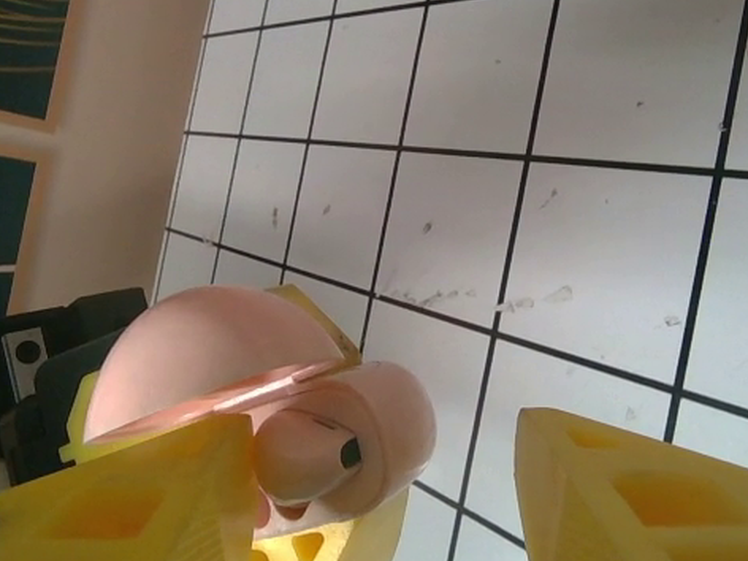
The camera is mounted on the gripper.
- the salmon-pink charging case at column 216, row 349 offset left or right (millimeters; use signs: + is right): -24
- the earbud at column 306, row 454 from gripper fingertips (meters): 0.013
